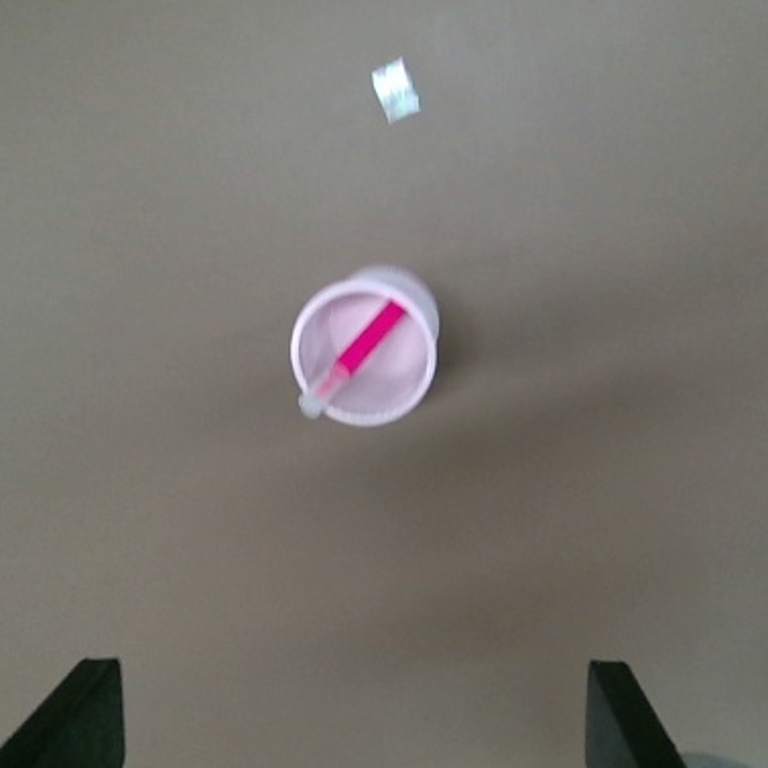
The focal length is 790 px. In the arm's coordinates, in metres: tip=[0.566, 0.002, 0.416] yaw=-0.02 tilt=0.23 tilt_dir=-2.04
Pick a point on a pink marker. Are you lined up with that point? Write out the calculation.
Pink marker: at (313, 401)
Where the gripper would land: (453, 296)
Offset right in the image ~ -0.083 m
Offset up in the image ~ -0.049 m
Image right, in the arm's axes = (cos(yaw), sin(yaw)) = (cos(-0.02), sin(-0.02)) = (1.000, -0.020)
Image up, in the arm's axes = (-sin(yaw), cos(yaw)) = (0.020, 1.000)
Move = offset right * image right + offset up * image up = -0.083 * (1.000, -0.020) + (-0.049) * (0.020, 1.000) = (-0.084, -0.047) m
Goal = tip + move = (0.566, 0.002) + (-0.084, -0.047) = (0.482, -0.045) m
Length of the move = sqrt((-0.084)**2 + (-0.047)**2) = 0.096 m
Lined up (within 0.02 m)? 0.096 >= 0.02, so no
